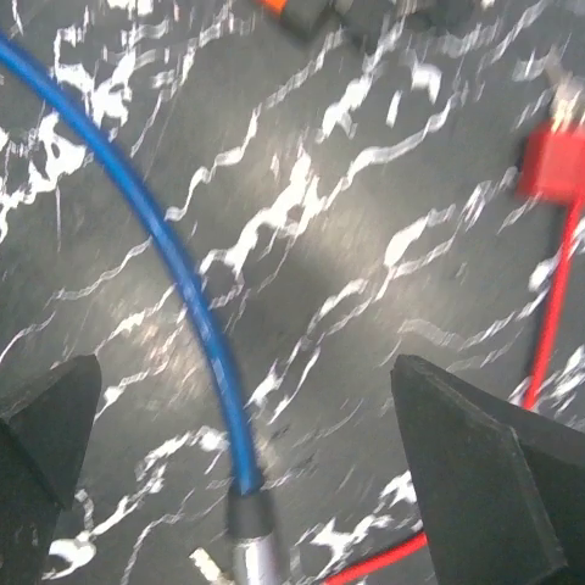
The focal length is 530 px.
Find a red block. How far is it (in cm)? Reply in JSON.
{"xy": [568, 152], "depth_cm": 23.5}
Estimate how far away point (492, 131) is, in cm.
25.3
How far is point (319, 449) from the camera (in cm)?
27.4
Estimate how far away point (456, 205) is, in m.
0.258
